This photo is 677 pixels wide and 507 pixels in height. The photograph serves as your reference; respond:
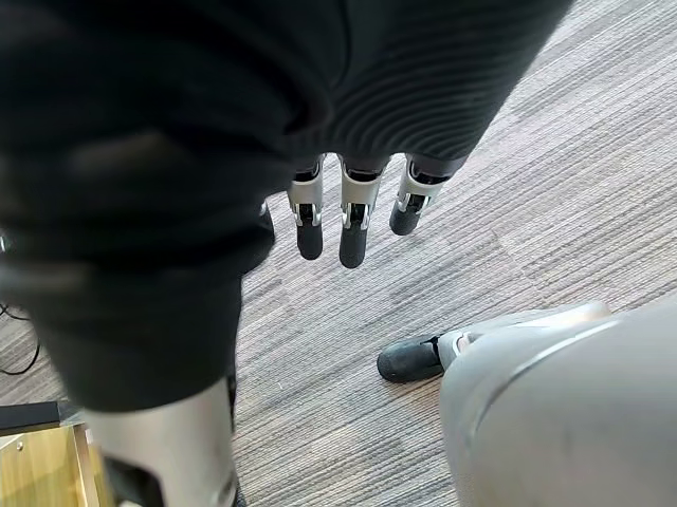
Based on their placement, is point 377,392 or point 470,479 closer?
point 470,479

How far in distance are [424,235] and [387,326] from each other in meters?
0.175

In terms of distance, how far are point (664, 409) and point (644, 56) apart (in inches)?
27.93

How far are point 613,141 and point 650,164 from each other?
0.203 feet

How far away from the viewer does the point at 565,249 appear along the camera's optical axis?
487 millimetres

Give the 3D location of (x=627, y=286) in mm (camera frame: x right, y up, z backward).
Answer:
(423, -28, -450)

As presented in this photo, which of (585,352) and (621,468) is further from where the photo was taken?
(585,352)

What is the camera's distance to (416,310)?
541 millimetres

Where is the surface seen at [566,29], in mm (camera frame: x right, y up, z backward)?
(421, 426, -558)

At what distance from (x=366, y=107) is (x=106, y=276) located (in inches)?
2.09

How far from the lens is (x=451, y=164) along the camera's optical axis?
0.103 meters

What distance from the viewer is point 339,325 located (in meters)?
0.578

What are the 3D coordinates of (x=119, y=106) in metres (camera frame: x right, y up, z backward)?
(-0.024, 0.018, -0.036)

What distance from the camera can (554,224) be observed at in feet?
1.637

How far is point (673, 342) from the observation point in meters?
0.099

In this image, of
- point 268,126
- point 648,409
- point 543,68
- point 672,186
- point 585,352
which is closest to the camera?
point 268,126

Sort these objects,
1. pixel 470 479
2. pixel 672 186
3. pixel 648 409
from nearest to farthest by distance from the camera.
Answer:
1. pixel 648 409
2. pixel 470 479
3. pixel 672 186

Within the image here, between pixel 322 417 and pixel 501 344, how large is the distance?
446mm

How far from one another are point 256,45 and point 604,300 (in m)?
0.585

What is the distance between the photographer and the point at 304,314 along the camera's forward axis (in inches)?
23.82

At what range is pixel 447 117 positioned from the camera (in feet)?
0.230

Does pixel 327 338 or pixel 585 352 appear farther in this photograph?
pixel 327 338

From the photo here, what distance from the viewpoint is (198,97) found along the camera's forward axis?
0.039 metres
